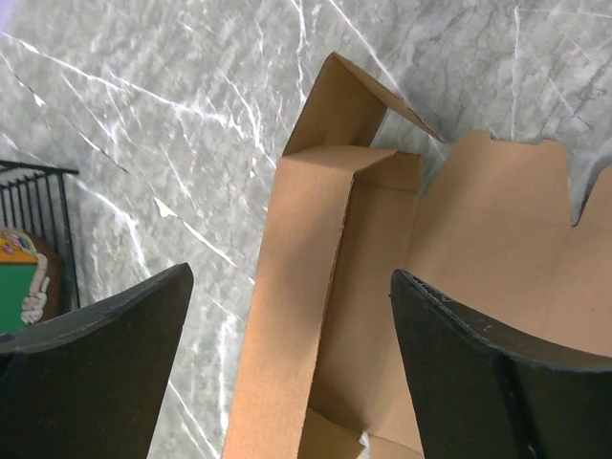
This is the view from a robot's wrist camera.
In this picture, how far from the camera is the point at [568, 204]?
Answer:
The distance between the lens and the point at [568, 204] is 8.7 in.
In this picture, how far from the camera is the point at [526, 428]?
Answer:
The distance between the lens and the point at [526, 428] is 2.4 in.
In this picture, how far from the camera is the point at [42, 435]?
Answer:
The distance between the lens and the point at [42, 435] is 2.7 in.
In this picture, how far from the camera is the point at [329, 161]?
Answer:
The distance between the lens and the point at [329, 161] is 7.0 in.
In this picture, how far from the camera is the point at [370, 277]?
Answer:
The distance between the lens and the point at [370, 277] is 10.5 in.
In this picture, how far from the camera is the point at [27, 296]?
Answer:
The distance between the lens and the point at [27, 296] is 12.5 in.
